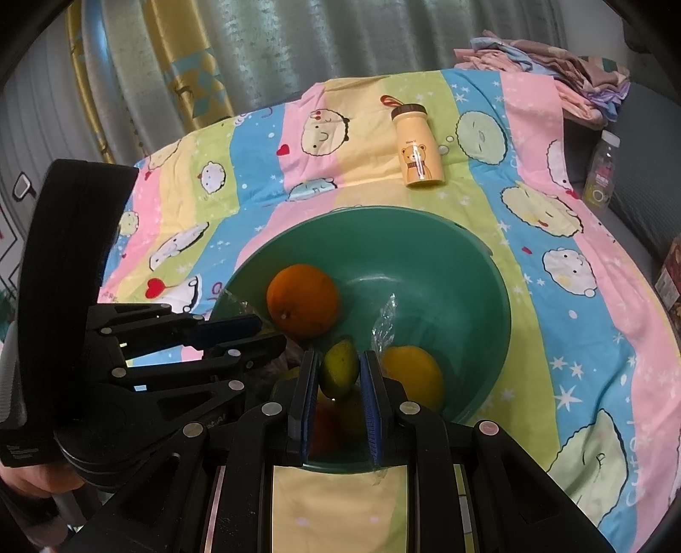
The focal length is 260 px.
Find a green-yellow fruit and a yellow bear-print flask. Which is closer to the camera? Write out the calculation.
Green-yellow fruit: at (339, 368), depth ~ 11.5 cm
Yellow bear-print flask: at (417, 147), depth ~ 35.4 cm
Depths: 11.5 < 35.4
Closer: green-yellow fruit
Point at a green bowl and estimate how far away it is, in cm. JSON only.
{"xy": [426, 255], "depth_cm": 21.7}
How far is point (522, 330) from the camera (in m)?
0.20
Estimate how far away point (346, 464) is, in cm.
9.9
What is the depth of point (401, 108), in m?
0.35
